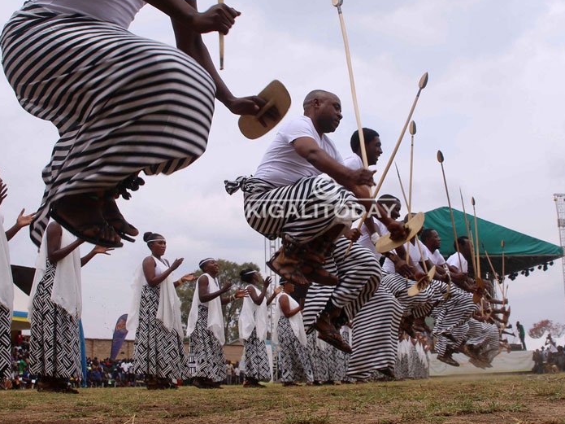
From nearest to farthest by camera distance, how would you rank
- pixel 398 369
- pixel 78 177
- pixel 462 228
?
pixel 78 177
pixel 398 369
pixel 462 228

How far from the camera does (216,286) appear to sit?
1108cm

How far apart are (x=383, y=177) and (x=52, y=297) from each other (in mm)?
4063

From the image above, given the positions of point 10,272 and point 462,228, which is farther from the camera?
point 462,228

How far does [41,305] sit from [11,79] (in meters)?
5.23

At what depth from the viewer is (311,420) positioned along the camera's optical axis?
9.32 feet

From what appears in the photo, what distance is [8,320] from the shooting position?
6.42 meters

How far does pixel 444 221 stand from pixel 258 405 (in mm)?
15377

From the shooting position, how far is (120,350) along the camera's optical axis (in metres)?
24.6

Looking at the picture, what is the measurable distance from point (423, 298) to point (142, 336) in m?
3.99

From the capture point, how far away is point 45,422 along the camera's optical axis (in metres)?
2.92

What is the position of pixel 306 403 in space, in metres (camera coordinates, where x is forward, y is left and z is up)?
(4.08, -0.15, -1.15)

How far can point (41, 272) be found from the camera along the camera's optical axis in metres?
7.49

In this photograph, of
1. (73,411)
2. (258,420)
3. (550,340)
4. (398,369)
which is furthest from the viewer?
(550,340)

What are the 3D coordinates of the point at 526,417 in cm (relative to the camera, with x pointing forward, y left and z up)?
(267, -98, -83)

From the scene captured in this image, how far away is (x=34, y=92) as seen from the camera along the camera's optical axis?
2.69 metres

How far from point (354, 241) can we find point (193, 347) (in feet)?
19.1

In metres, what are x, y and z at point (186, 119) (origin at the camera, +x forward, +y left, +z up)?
(2.50, 0.35, 0.34)

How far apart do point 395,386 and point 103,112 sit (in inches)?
199

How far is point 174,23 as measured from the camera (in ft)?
10.6

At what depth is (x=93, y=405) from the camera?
14.0 feet

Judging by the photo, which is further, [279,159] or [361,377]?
[361,377]

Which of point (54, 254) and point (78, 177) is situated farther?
point (54, 254)
